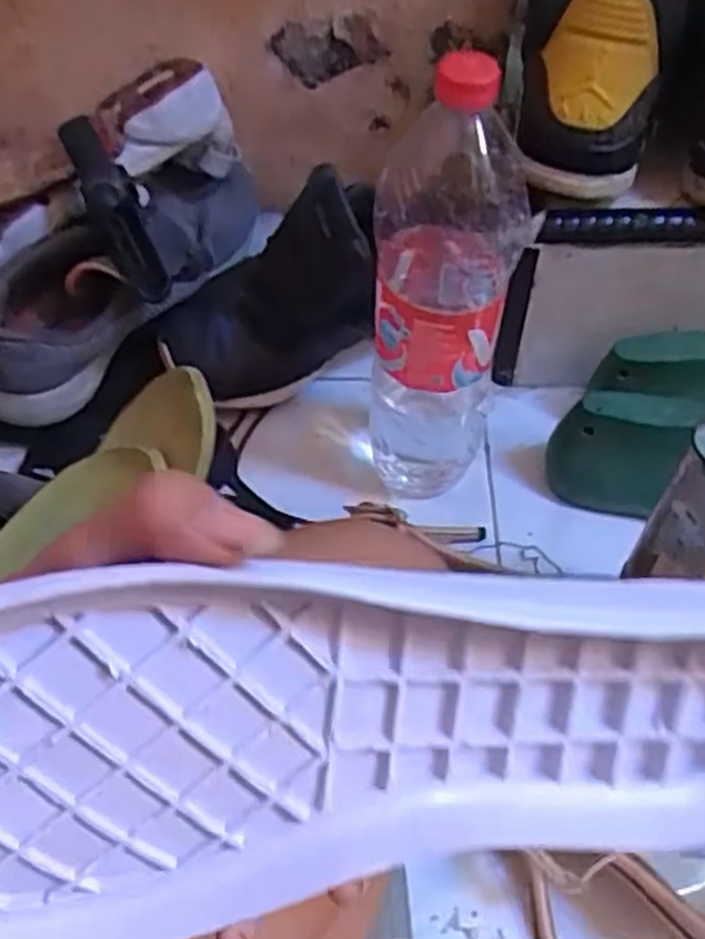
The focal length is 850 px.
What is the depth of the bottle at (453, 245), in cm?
56.4
